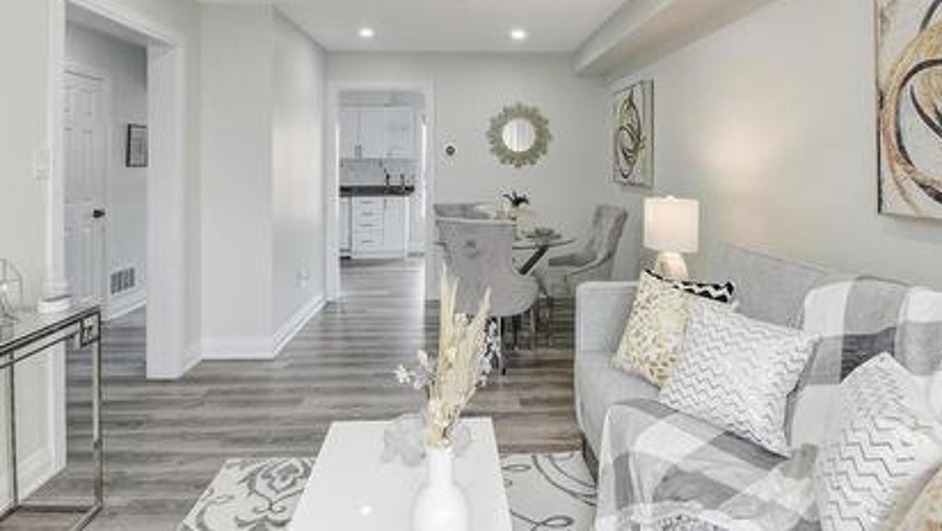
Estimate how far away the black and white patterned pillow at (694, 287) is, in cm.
235.4
